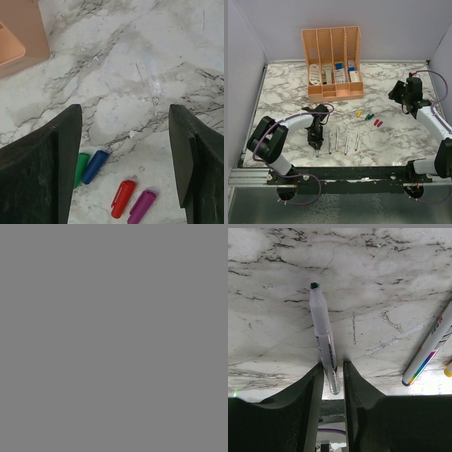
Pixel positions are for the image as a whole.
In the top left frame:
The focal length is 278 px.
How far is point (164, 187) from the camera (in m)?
0.278
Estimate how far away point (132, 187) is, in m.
0.281
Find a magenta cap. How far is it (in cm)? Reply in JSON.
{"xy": [141, 208], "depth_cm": 27.6}
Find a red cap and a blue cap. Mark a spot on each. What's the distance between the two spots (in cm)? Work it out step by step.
Red cap: pixel (122, 199), depth ≈ 28.2 cm
Blue cap: pixel (96, 165), depth ≈ 29.5 cm
Gap across the image ≈ 4.1 cm
Depth gap = 29.5 − 28.2 = 1.3 cm
Distance = √(gap across the image² + depth gap²) = √(4.1² + 1.3²) = 4.3 cm
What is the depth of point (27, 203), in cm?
7.3
